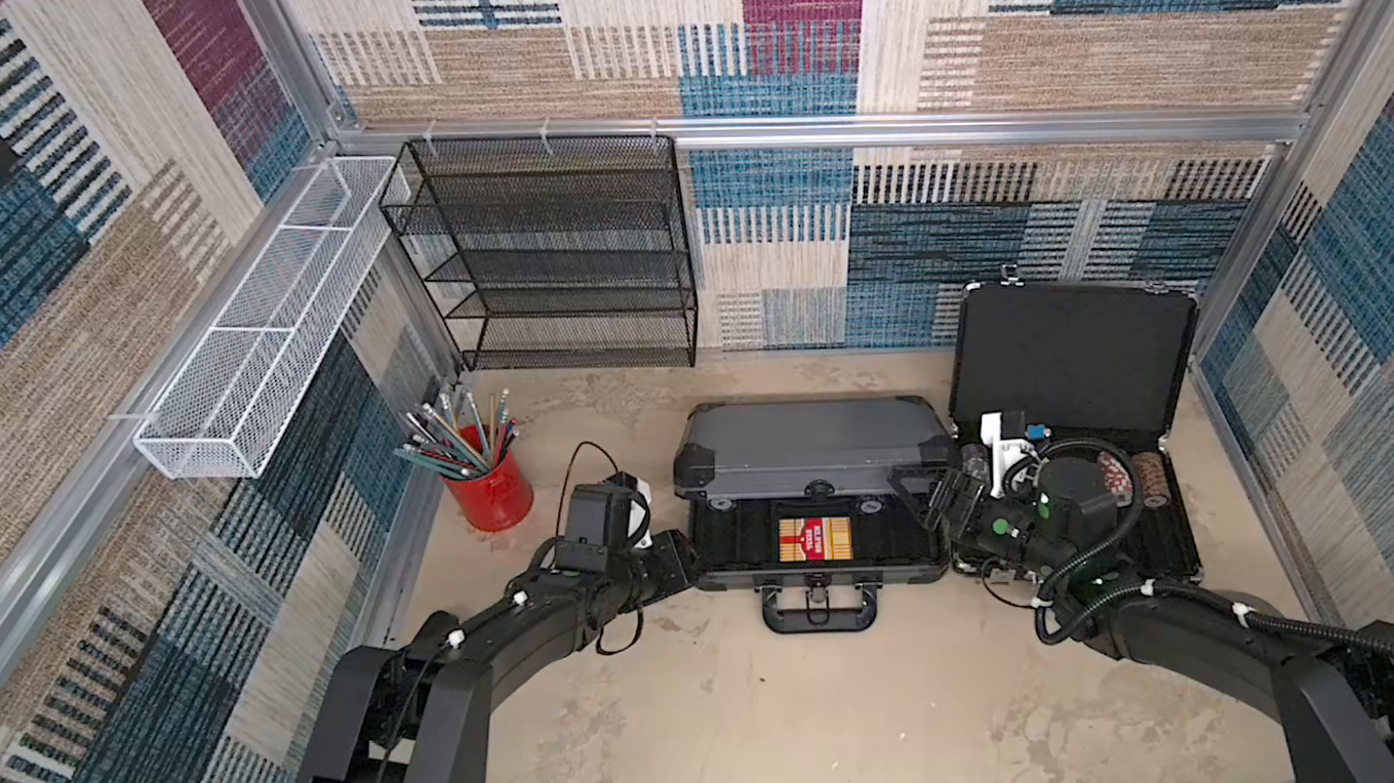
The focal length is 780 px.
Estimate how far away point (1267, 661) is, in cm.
50.8
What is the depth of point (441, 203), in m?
1.007
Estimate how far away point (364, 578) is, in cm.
103.2
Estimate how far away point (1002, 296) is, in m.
1.001
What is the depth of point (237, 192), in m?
0.804
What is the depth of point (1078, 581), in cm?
70.0
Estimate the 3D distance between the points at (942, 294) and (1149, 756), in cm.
68.0
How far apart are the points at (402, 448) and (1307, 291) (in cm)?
114.6
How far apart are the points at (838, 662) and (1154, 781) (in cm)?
35.8
